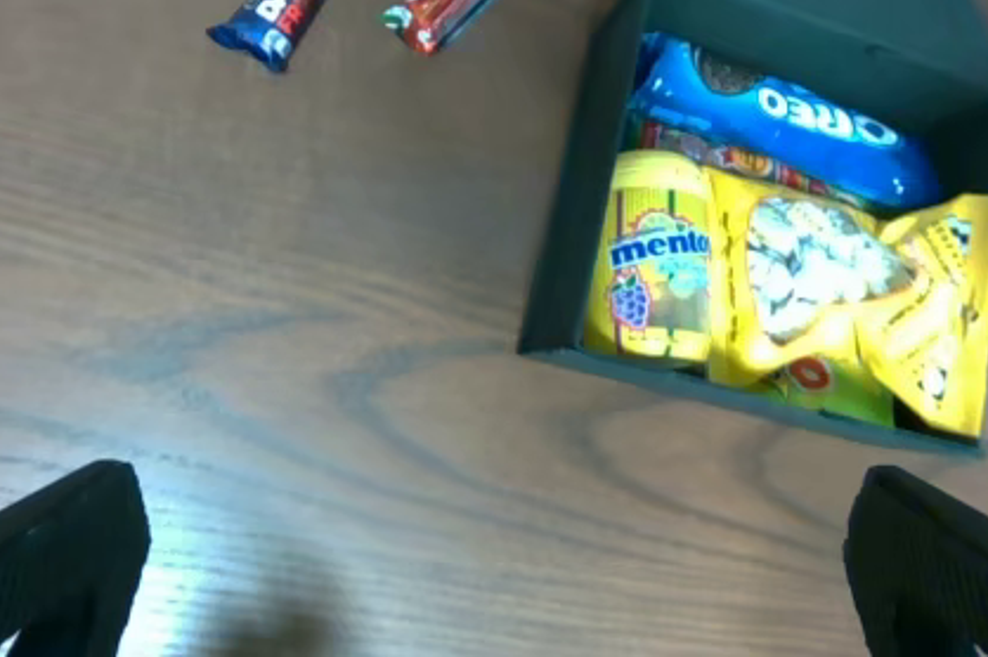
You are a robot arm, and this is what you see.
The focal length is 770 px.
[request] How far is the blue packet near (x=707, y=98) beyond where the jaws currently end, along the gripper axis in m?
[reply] approx. 0.30 m
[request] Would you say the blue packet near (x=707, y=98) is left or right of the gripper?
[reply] right
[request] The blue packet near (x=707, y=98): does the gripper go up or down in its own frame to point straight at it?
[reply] down
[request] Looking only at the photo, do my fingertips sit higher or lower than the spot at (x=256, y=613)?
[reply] higher
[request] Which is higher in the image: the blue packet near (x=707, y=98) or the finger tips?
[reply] the blue packet near (x=707, y=98)
